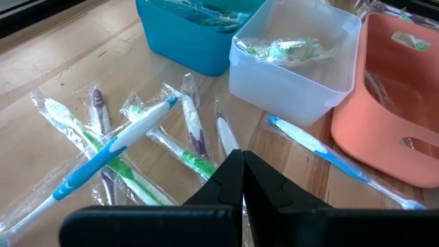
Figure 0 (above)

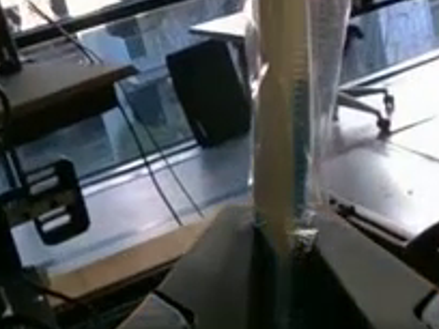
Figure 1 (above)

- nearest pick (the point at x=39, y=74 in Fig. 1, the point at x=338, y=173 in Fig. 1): The point at x=39, y=74 in Fig. 1
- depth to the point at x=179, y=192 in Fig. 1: 341.5 centimetres
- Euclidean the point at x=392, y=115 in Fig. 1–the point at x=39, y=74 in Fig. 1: 279.6 centimetres
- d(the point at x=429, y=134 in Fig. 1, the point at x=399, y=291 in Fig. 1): 359.9 centimetres
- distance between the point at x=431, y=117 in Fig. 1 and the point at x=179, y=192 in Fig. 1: 141.3 centimetres
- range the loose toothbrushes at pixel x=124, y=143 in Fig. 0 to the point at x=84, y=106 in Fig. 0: 8.7 centimetres
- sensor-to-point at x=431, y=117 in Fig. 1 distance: 371.6 centimetres
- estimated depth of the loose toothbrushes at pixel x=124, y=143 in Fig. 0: 17.6 centimetres
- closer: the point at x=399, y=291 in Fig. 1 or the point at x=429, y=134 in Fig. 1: The point at x=399, y=291 in Fig. 1
